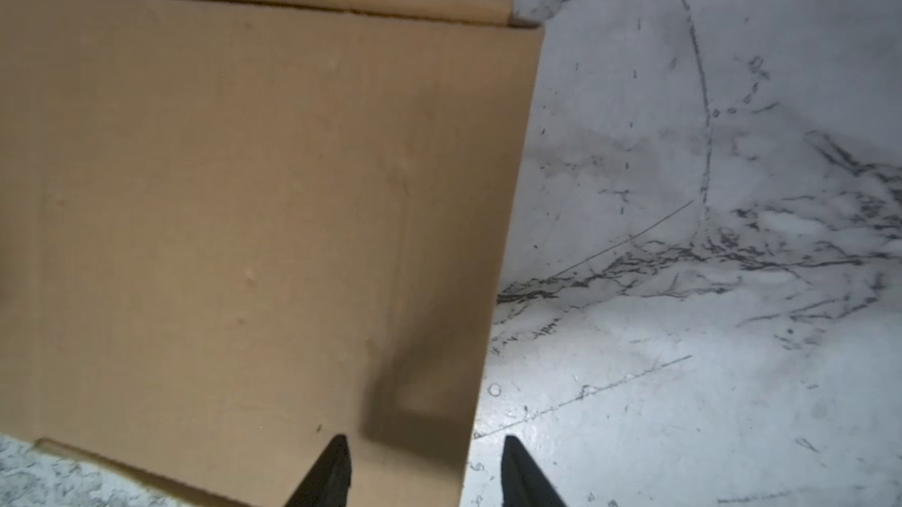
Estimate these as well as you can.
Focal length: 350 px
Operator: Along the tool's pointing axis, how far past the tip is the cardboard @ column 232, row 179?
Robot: 0.039 m.
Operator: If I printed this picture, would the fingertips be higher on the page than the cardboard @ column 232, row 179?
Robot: No.
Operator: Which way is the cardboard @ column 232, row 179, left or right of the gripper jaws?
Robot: Left.
